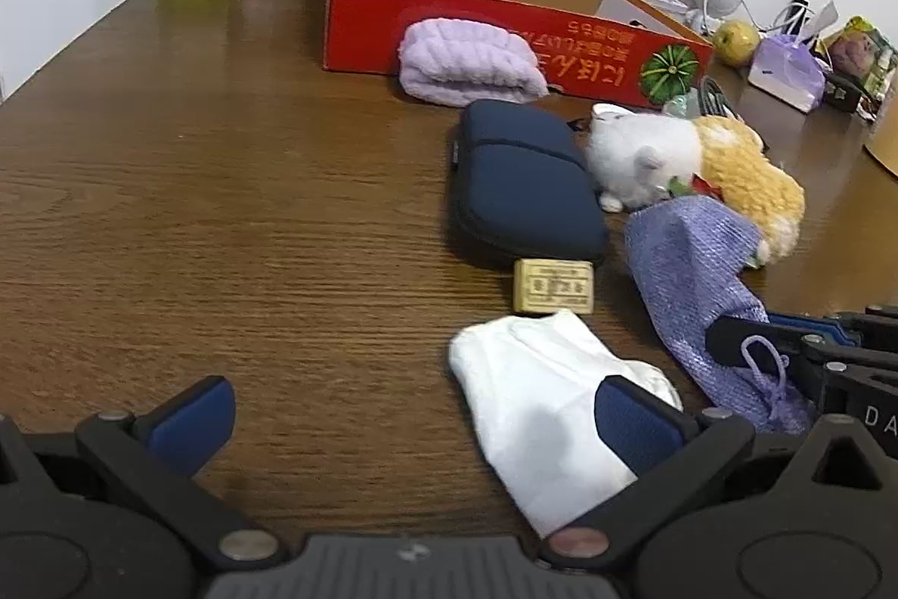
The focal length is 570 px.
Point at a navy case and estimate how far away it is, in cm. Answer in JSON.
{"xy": [521, 199], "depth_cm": 24.9}
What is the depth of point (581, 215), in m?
0.249
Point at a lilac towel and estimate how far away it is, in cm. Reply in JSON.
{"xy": [688, 246], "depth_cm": 19.9}
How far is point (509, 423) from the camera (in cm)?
17.4
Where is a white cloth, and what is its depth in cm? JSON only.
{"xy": [529, 377], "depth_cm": 18.8}
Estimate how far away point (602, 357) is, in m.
0.203
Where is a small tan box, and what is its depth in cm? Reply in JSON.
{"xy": [546, 284], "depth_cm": 22.2}
